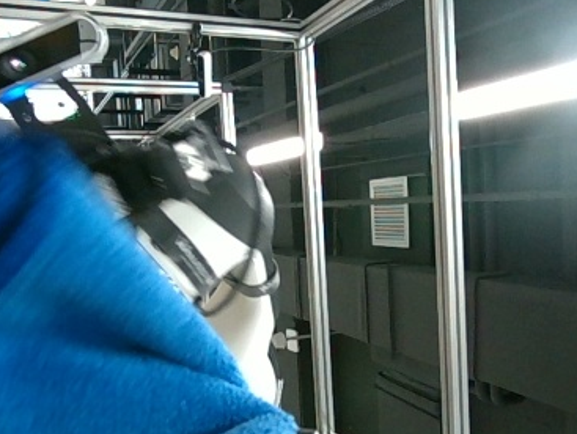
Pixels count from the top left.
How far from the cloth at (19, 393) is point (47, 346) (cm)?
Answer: approximately 1 centimetre
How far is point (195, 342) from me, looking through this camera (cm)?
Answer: approximately 14 centimetres
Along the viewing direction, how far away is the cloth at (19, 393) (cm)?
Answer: approximately 12 centimetres
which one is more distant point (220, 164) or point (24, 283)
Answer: point (220, 164)
